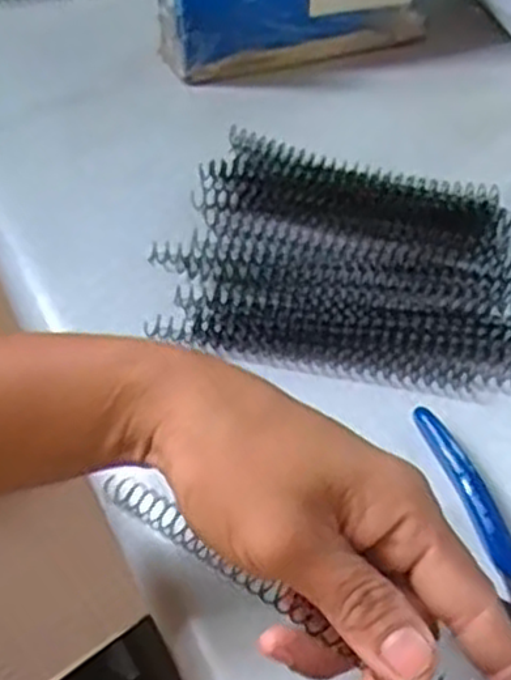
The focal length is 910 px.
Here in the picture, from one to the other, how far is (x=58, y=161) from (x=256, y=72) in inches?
5.37

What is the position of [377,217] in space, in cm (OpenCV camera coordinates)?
(6.4, -6.4, 48.1)

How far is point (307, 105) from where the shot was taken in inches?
21.55

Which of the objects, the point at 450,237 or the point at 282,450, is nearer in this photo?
the point at 282,450

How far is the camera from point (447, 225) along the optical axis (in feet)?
1.562

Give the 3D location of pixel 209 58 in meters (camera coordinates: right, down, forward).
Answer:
(-0.027, -0.168, 0.553)

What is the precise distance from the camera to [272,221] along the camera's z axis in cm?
48.5

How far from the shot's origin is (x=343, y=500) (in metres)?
0.264

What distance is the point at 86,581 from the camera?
53.1cm

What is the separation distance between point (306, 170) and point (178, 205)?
0.244 feet

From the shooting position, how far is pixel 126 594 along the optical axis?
0.529 meters

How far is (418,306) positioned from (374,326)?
25 millimetres

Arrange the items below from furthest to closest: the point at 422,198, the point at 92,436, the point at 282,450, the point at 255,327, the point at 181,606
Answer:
the point at 422,198 → the point at 255,327 → the point at 181,606 → the point at 92,436 → the point at 282,450

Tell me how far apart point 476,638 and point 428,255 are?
0.242 m

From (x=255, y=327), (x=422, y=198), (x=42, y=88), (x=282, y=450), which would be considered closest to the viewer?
(x=282, y=450)

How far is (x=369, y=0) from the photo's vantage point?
0.559 metres

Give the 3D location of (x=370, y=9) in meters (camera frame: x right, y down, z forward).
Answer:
(0.070, -0.200, 0.564)

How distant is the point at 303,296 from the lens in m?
0.450

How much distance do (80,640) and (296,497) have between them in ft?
1.026

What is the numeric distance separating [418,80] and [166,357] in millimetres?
333

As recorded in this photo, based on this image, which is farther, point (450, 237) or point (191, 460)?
point (450, 237)

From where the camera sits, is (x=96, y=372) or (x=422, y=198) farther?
(x=422, y=198)

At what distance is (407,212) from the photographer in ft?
1.581
